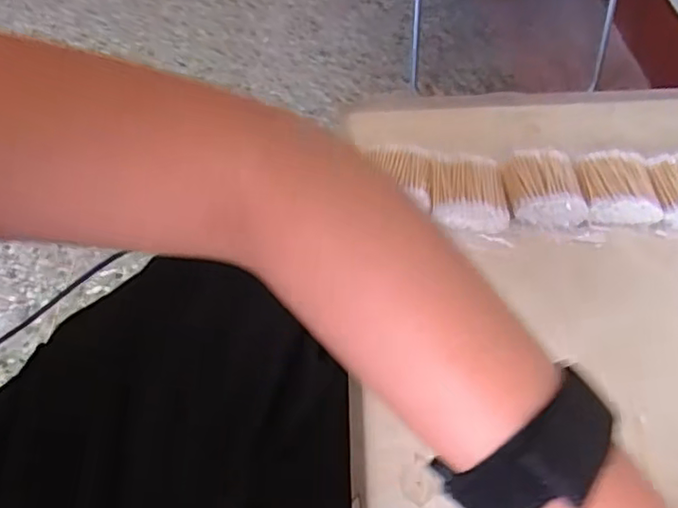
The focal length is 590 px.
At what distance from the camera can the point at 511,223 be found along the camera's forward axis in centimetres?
49.8

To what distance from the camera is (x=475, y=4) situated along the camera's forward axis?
1.35 meters

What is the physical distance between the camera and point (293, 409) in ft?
1.41

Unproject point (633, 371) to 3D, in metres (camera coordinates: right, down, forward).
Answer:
(0.213, 0.085, 0.424)

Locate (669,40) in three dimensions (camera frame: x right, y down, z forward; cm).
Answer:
(69.7, -45.0, 123.5)

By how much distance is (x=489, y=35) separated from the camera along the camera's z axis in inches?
56.03

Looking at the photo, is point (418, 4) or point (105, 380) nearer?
point (105, 380)

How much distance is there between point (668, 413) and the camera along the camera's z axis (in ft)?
1.32

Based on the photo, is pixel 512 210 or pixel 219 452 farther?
pixel 512 210

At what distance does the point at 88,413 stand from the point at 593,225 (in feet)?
1.41

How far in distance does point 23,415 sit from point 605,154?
51.9cm

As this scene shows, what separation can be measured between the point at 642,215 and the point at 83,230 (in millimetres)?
449

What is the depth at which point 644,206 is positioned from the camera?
0.49 metres

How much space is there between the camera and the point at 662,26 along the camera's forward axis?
3.924 feet

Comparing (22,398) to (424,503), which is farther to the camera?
(22,398)

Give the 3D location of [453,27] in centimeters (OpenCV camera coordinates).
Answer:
(28.2, -56.0, 144.8)

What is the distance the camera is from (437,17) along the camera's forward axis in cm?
144.3

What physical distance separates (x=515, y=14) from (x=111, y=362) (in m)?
1.24

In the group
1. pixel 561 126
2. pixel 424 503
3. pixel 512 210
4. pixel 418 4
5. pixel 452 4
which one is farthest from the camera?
pixel 452 4

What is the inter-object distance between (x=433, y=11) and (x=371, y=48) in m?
0.17

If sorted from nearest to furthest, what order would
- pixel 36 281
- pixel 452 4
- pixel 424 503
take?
pixel 424 503 → pixel 36 281 → pixel 452 4

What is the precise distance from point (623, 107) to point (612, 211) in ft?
0.55

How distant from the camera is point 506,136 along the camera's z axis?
601 mm
